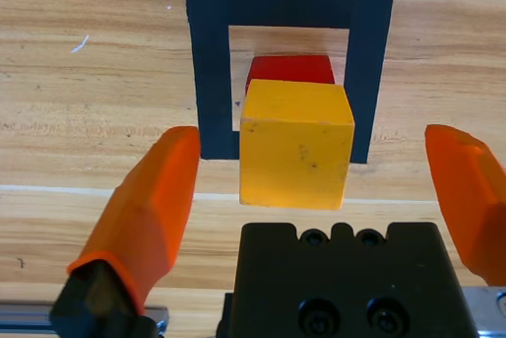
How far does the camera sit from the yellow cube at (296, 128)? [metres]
Around 0.135 metres
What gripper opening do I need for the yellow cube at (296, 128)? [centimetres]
Around 4.0 centimetres
